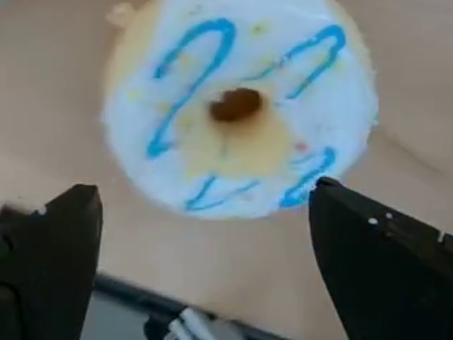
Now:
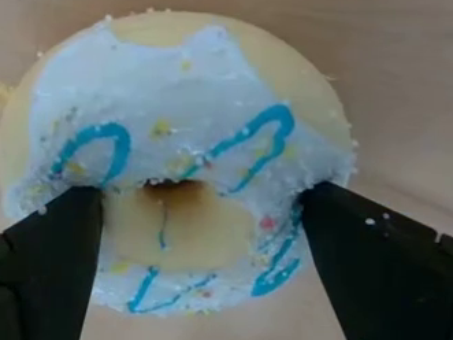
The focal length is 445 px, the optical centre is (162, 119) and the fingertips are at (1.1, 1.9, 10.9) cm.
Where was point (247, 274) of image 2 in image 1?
[279, 187]
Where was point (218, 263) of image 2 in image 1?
[262, 171]
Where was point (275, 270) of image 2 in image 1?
[302, 187]
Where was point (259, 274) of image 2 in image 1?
[287, 189]
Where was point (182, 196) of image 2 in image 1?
[242, 117]
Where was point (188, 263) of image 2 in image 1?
[240, 169]
